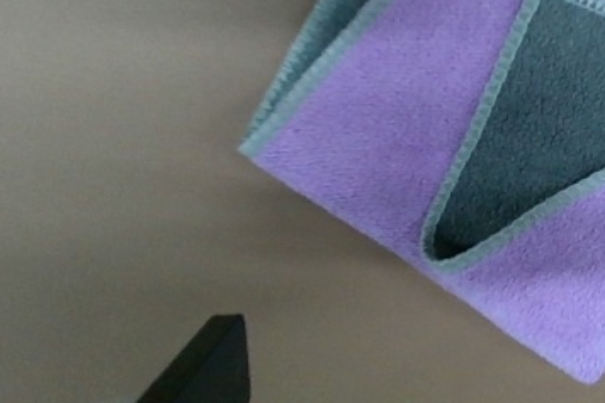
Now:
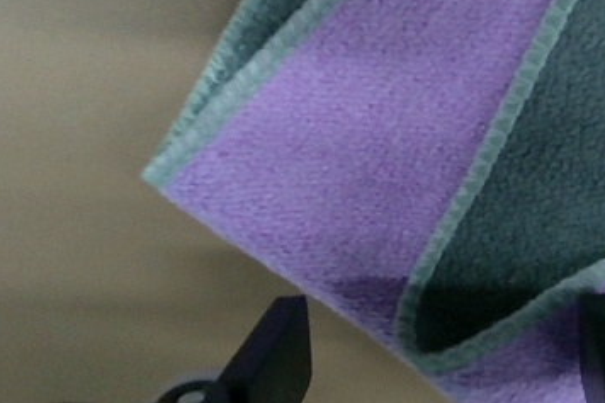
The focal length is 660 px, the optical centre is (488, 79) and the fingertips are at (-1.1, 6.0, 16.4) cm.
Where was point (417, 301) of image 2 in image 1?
[434, 229]
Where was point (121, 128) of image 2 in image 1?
[220, 116]
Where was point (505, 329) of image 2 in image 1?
[497, 240]
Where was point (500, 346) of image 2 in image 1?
[494, 251]
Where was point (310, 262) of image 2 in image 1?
[358, 204]
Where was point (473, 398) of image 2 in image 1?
[476, 290]
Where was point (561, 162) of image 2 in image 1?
[529, 124]
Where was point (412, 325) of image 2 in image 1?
[431, 244]
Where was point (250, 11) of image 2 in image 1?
[310, 31]
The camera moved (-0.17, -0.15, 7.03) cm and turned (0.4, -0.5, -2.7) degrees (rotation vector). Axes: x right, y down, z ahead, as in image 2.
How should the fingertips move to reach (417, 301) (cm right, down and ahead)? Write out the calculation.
In image 1: (434, 229)
Lens distortion: small
With the camera's turn undone = (434, 229) rotated by (-0.4, 0.5, 2.7) degrees = (433, 231)
Disparity in y = 231 − 301 = -70 px
Pixels from centre = 231 − 79 = 152 px
Depth = (focal length × move down − pixels from centre × move ahead) ÷ disparity = (660 × (-0.15) − 152 × 7.03) ÷ (-70) = (-99 − 1068.56) ÷ (-70) = -1167.56 ÷ (-70) = 16.7 cm
Right of the camera = (x − centre x) × depth ÷ focal length = (417 − 488) × 16.7 ÷ 660 = -1.8 cm
Down from the camera = (y − centre y) × depth ÷ focal length = (301 − 79) × 16.7 ÷ 660 = 5.6 cm
Offset = (right, down, depth) − fingertips = (-1.8, 5.6, 16.7) − (-1.1, 6.0, 16.4) = (-0.7, -0.4, 0.3) cm
Between the fingers? yes
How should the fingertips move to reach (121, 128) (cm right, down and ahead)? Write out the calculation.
In image 1: (220, 116)
Lens distortion: small
With the camera's turn undone = (220, 116) rotated by (-0.4, 0.5, 2.7) degrees = (225, 108)
Disparity in x = 225 − 121 = 104 px
Pixels from centre = 225 − 488 = -263 px
Depth = (focal length × move right − pixels from centre × move ahead) ÷ disparity = (660 × (-0.17) − (-263) × 7.03) ÷ 104 = (-112.2 − (-1848.89)) ÷ 104 = 1736.69 ÷ 104 = 16.7 cm
Right of the camera = (x − centre x) × depth ÷ focal length = (121 − 488) × 16.7 ÷ 660 = -9.3 cm
Down from the camera = (y − centre y) × depth ÷ focal length = (128 − 79) × 16.7 ÷ 660 = 1.2 cm
Offset = (right, down, depth) − fingertips = (-9.3, 1.2, 16.7) − (-1.1, 6.0, 16.4) = (-8.2, -4.8, 0.3) cm
Between the fingers? no
